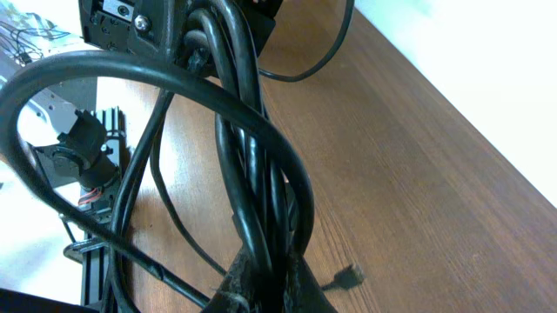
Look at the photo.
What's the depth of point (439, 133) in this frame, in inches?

24.0 inches.

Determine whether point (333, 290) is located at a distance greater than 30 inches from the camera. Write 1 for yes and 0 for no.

0

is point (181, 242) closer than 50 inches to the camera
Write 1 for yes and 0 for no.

1

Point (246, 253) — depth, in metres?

I'd say 0.075 metres.

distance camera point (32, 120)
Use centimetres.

Somewhere near 37.1 centimetres.

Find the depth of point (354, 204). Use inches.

It's 20.3 inches away.

